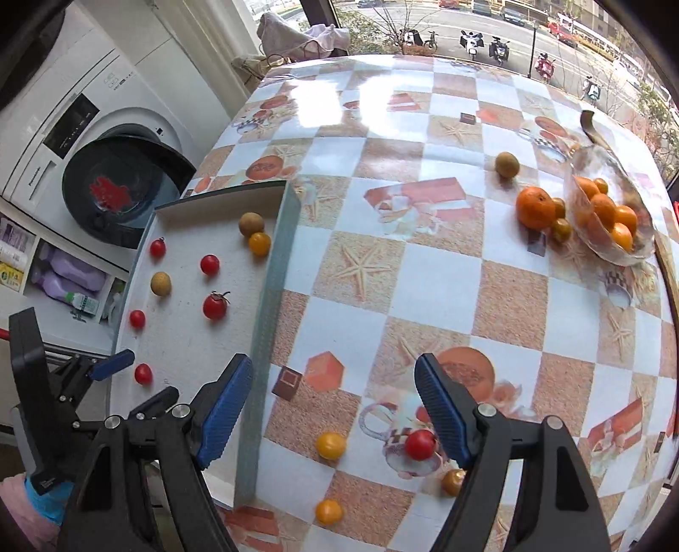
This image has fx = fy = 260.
Of the two, the surface at column 472, row 344 and the surface at column 420, row 232, the one nearest the camera is the surface at column 472, row 344.
The z-distance from the camera to the surface at column 529, row 393 is 14.4 centimetres.
The segment joining the surface at column 529, row 393 and the surface at column 349, row 193 has a length of 23.7 centimetres.
The Euclidean distance from the surface at column 312, row 263 to the surface at column 472, row 344 measures 14.7 centimetres.
